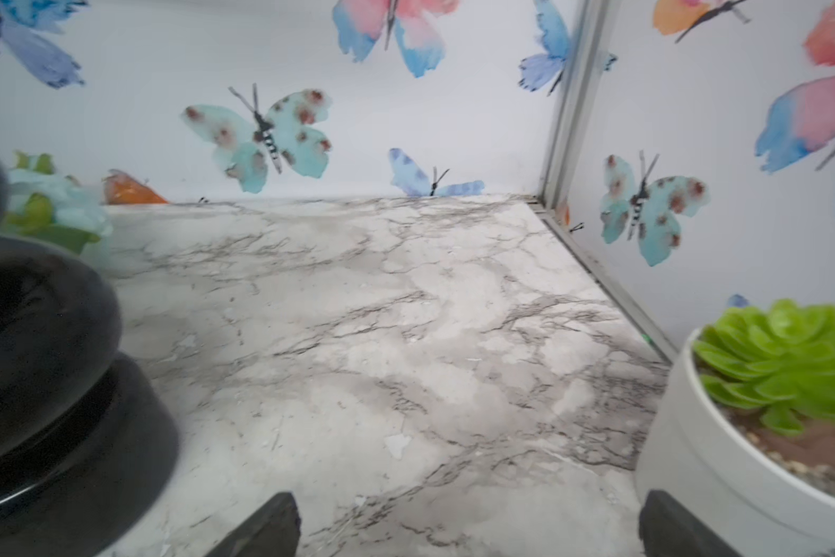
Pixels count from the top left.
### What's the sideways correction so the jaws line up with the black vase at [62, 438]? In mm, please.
left: 146

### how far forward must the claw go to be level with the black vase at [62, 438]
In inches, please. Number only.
1.3

